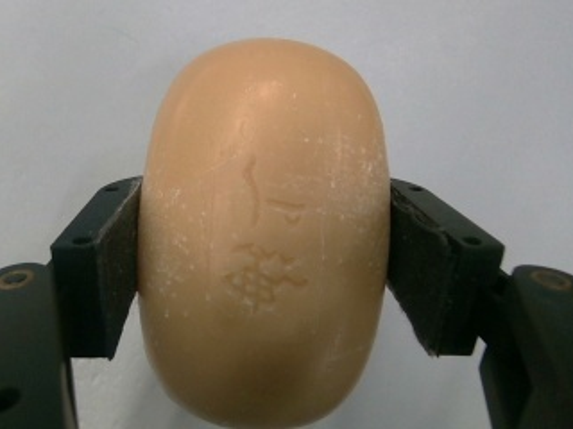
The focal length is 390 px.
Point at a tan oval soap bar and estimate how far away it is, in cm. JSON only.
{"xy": [264, 202], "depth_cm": 7.9}
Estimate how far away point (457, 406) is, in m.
0.144
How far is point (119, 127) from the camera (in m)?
0.155
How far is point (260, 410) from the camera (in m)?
0.084
